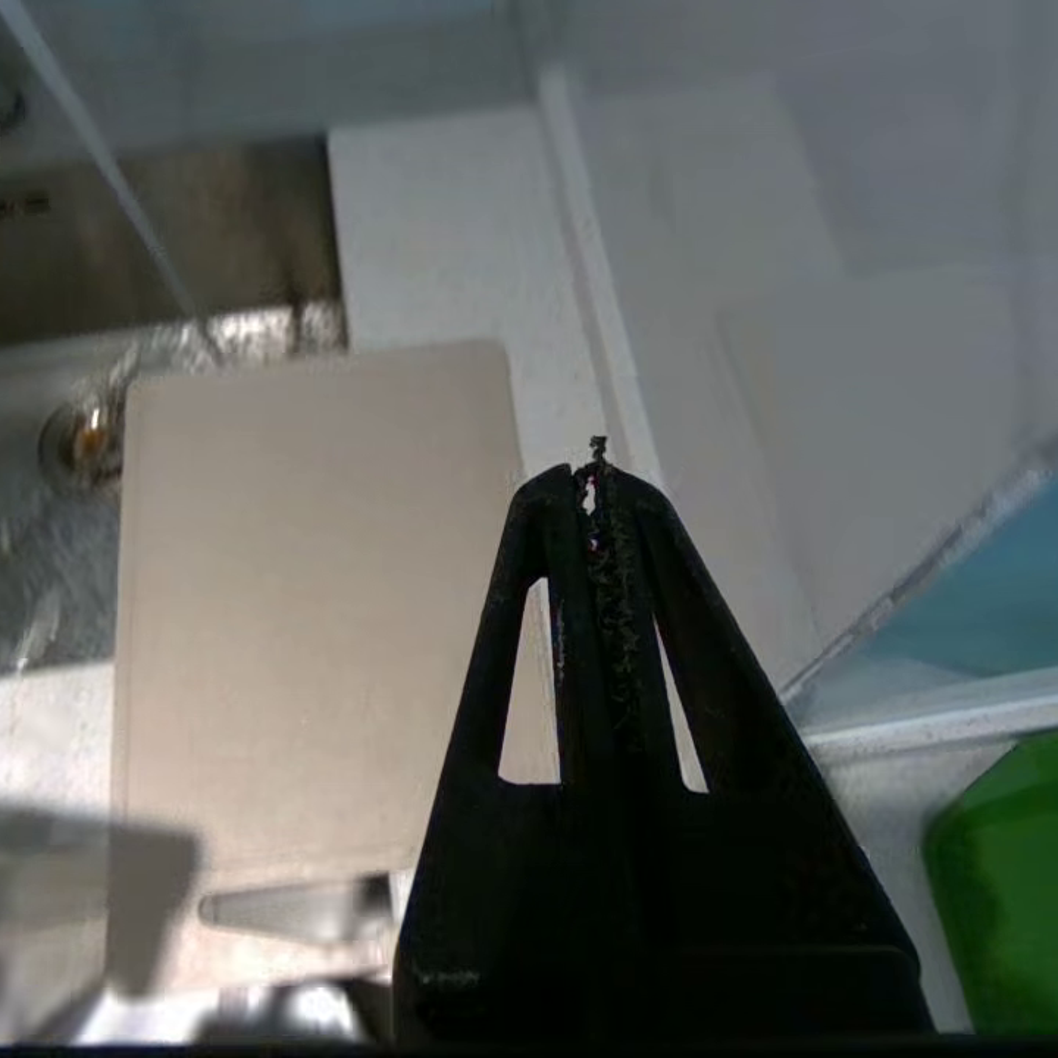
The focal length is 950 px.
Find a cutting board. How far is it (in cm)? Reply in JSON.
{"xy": [321, 479], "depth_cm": 59.6}
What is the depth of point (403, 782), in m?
0.519
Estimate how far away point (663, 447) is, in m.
0.555
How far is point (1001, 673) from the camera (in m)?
0.466
